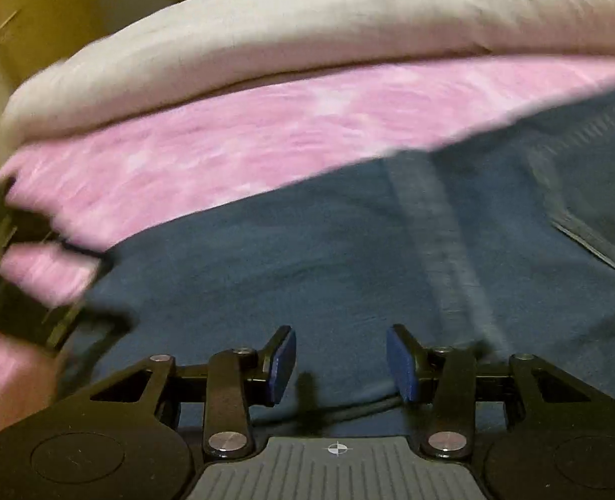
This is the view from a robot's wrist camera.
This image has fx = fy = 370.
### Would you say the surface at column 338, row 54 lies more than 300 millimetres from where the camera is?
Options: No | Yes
Yes

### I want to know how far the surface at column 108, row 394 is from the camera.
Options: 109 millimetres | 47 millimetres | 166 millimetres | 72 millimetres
72 millimetres

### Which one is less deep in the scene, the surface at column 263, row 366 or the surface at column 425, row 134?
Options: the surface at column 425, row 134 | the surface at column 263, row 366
the surface at column 263, row 366

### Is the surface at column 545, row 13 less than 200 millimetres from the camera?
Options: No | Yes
No

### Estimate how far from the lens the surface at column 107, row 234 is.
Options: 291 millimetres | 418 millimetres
291 millimetres

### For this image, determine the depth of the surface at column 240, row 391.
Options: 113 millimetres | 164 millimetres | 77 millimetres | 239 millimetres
77 millimetres

